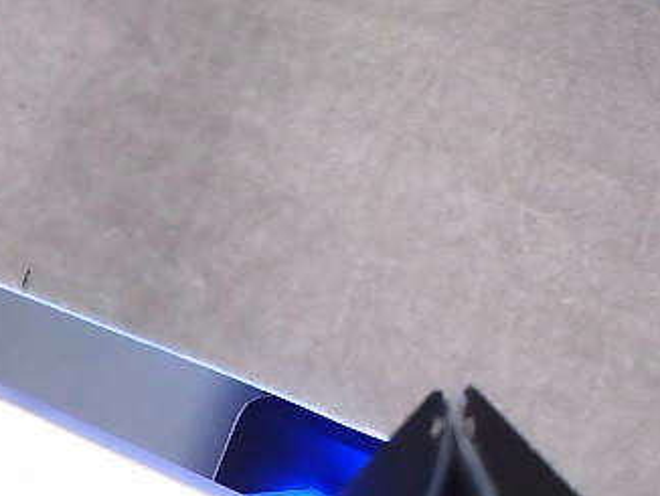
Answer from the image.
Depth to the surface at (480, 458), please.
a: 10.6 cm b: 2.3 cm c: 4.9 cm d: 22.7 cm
a
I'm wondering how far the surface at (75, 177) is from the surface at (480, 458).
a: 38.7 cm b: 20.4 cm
a
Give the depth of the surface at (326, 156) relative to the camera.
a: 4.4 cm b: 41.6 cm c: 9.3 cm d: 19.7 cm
b
